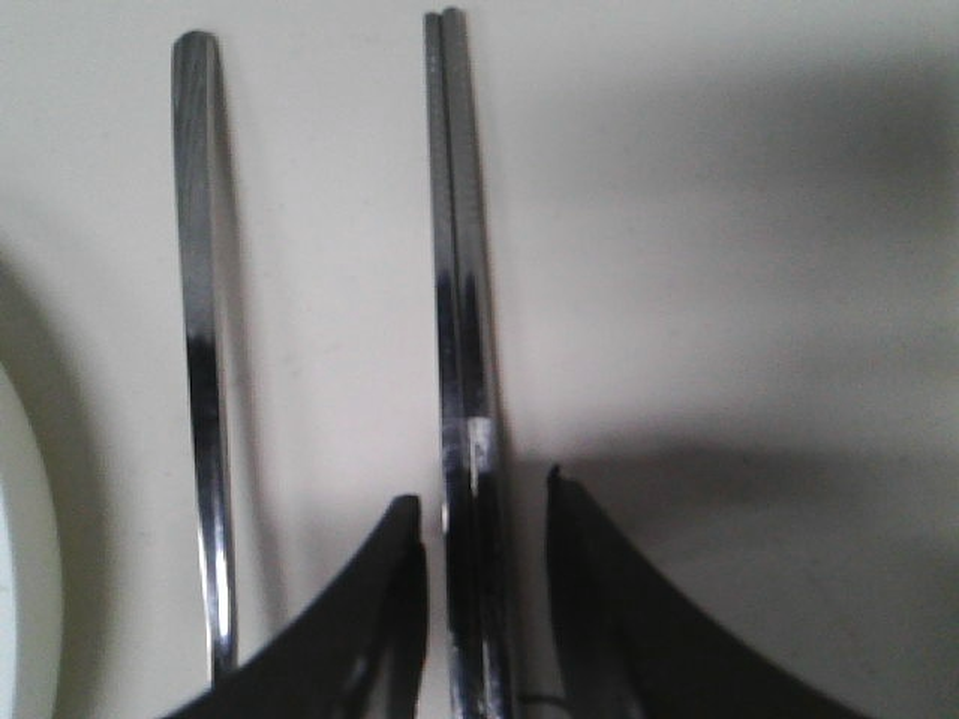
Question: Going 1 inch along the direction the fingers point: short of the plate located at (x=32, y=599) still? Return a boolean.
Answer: False

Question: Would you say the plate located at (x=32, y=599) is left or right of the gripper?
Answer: Left.

